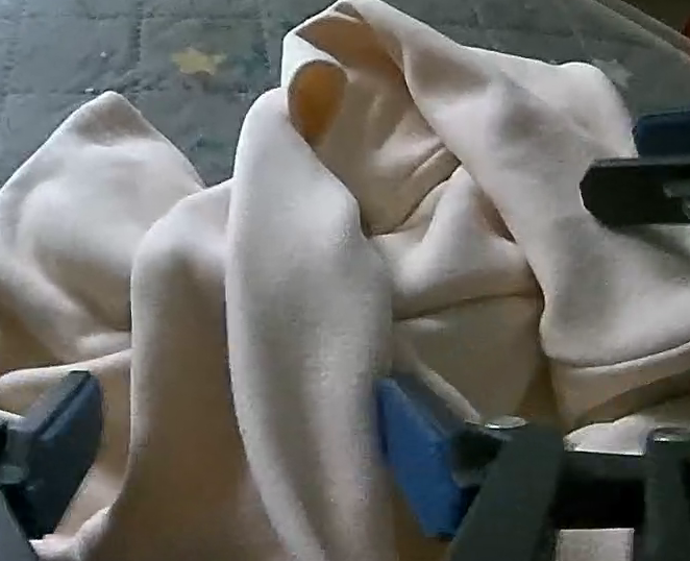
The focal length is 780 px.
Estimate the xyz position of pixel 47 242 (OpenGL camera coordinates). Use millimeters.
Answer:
(-81, 10, -202)

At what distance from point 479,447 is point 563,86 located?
7.21 inches

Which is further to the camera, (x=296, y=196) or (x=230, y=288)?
(x=296, y=196)

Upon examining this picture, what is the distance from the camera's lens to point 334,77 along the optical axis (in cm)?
23.1

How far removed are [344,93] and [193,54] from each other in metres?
0.113

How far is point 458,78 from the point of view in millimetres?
232

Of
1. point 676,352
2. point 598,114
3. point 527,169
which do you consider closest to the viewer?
point 676,352

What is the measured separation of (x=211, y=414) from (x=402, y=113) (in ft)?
0.374

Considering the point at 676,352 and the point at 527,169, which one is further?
the point at 527,169

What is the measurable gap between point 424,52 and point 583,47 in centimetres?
17.2

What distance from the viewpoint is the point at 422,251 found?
210 mm

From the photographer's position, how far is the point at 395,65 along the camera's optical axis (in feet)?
0.774

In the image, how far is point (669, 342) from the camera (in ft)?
0.590

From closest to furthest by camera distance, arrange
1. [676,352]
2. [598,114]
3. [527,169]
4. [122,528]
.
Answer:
[122,528] → [676,352] → [527,169] → [598,114]

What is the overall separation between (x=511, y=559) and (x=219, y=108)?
0.826 ft

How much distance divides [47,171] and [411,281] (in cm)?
11.2

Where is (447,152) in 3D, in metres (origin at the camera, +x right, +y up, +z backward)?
(0.032, 0.039, -0.236)

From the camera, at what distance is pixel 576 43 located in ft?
1.200

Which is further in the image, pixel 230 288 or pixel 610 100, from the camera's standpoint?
pixel 610 100

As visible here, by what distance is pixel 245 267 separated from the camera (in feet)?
0.552

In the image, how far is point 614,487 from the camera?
0.091 metres

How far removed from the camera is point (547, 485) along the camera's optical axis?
0.298ft

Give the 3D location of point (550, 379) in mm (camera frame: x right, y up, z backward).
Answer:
(54, -26, -200)
